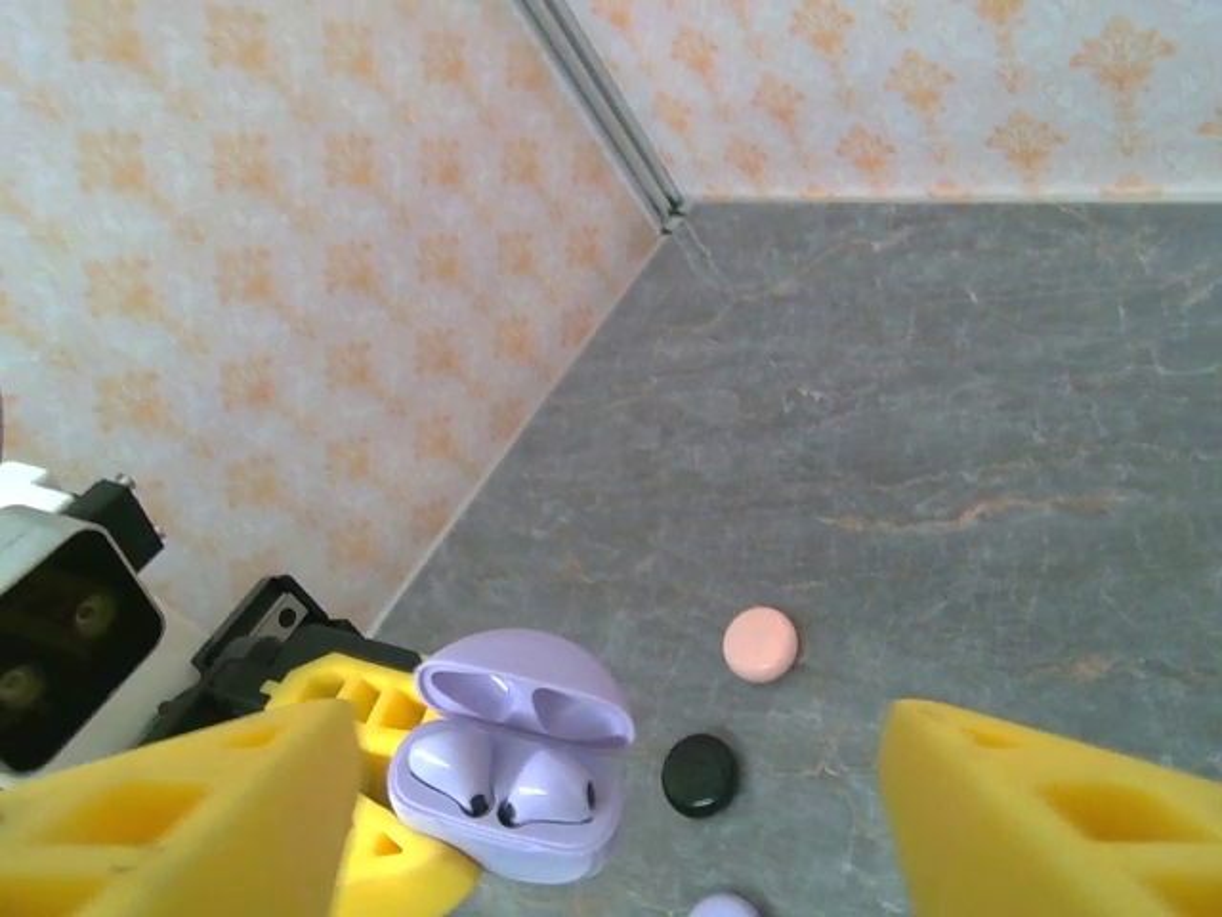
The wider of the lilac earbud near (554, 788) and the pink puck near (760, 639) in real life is the pink puck.
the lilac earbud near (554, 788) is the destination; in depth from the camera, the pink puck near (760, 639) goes closer
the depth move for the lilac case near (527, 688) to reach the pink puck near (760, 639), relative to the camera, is farther
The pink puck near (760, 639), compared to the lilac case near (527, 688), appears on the right side in the image.
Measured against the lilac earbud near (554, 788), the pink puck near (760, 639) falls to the right in the image.
